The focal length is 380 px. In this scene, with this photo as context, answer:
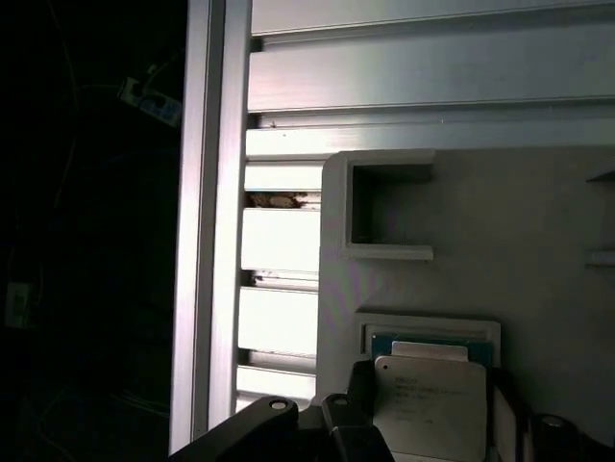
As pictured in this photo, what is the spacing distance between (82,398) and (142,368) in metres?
0.234

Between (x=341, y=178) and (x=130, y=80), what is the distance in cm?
115.8

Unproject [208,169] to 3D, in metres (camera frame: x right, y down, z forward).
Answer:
(-0.050, -0.035, 0.195)

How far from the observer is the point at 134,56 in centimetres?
110.3

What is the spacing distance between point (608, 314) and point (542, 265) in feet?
0.095

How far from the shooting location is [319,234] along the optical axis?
181mm

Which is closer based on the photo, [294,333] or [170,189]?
[294,333]

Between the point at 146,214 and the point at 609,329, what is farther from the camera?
the point at 146,214

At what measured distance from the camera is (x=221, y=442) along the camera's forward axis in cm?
8.6

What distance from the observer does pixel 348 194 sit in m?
0.136

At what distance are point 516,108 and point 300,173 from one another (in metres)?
0.099

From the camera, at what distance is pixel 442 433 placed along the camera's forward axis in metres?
0.130

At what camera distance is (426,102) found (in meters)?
0.171

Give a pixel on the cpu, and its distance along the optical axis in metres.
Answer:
(429, 404), 0.132 metres

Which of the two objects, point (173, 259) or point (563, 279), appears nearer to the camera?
point (563, 279)

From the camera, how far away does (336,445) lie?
85mm

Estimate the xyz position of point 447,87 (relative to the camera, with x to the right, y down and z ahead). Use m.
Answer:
(0.063, -0.067, 0.169)

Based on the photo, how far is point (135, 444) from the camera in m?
1.085
